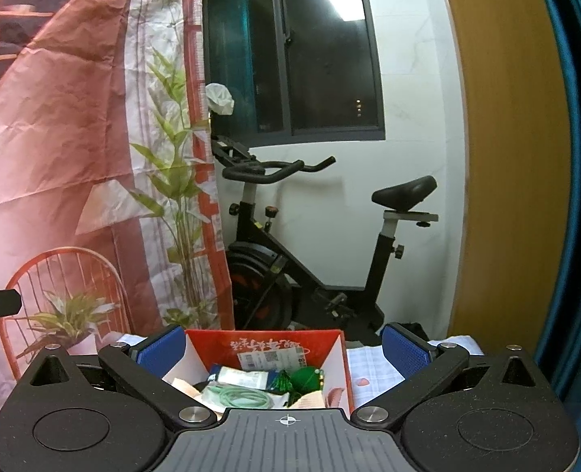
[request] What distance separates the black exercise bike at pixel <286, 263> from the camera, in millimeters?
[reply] 1262 mm
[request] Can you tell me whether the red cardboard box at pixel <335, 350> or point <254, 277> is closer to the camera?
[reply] the red cardboard box at pixel <335, 350>
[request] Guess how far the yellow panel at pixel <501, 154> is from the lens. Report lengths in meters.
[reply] 0.57 m
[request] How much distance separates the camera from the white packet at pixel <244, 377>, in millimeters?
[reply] 512 mm
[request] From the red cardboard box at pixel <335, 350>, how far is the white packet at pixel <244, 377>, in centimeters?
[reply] 18 cm
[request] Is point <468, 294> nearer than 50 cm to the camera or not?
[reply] no
